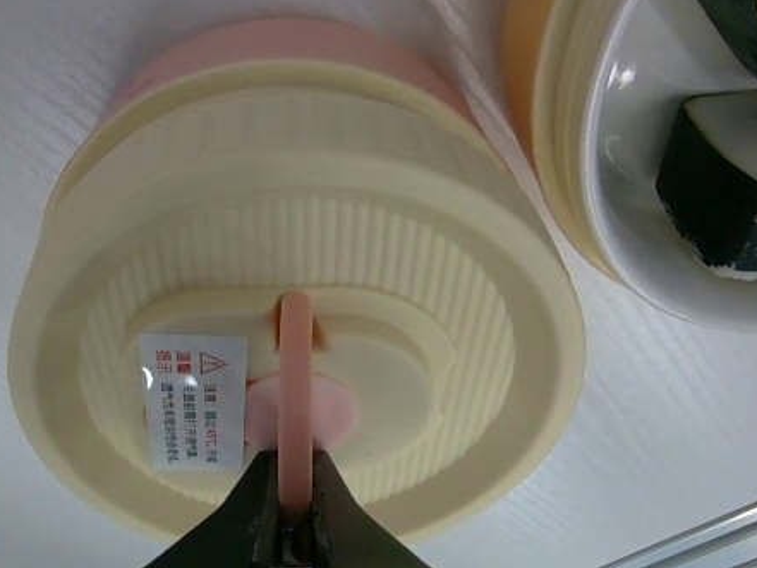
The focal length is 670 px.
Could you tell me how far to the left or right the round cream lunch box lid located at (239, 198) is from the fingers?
Left: 0.4 in.
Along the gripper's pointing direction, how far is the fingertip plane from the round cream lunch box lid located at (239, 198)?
Approximately 0.5 in.
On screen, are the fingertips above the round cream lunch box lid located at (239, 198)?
No.
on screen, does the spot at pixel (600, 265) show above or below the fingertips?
Above.
